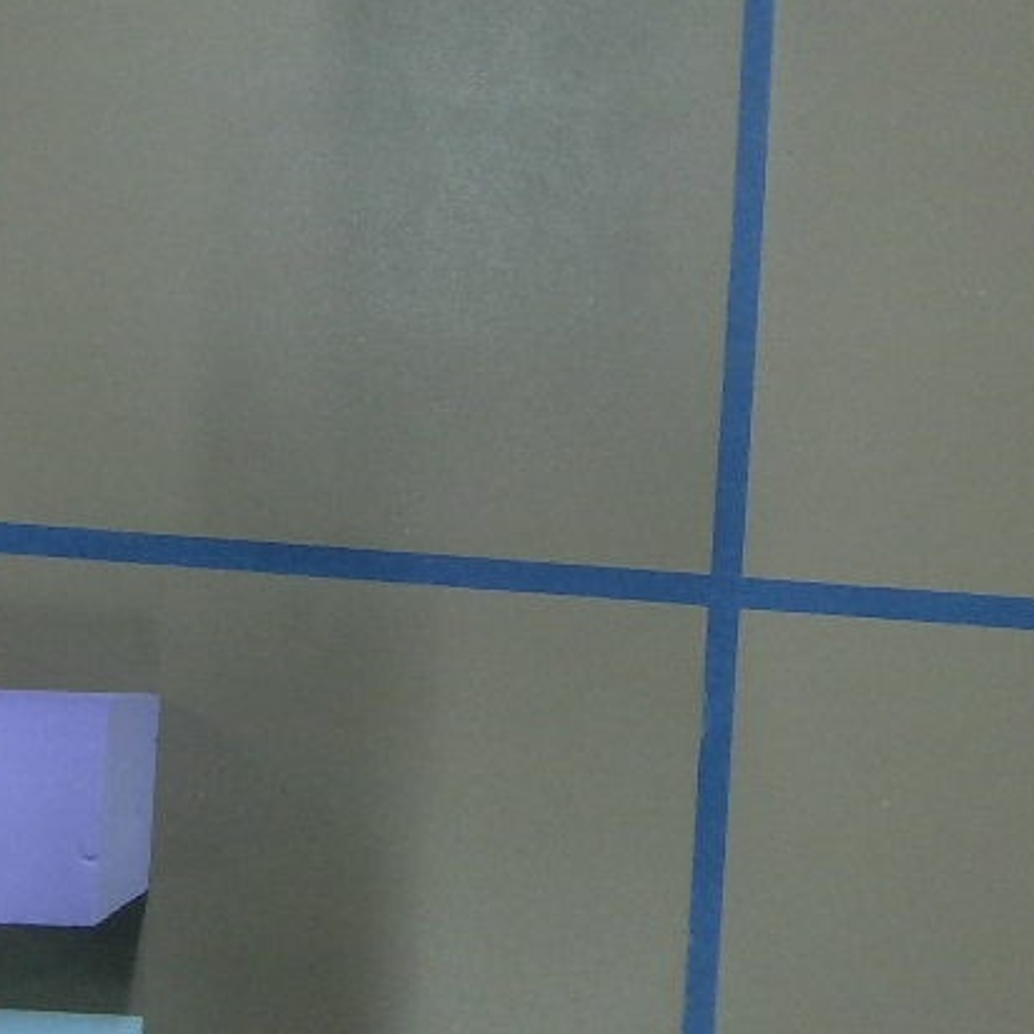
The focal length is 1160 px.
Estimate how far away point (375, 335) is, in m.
0.383
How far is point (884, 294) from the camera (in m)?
0.384
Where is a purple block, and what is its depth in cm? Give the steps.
Position in the image: (16, 791)
Endpoints: (6, 923), (17, 692)
Size in the image = √((17 - 6)² + (923 - 692)²) = 231 px
True size ≈ 6.1 cm
Distance from the camera = focal length × true size / size in the image = 1160 × 6.1 / 231 = 30.6 cm
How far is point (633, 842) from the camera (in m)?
0.367
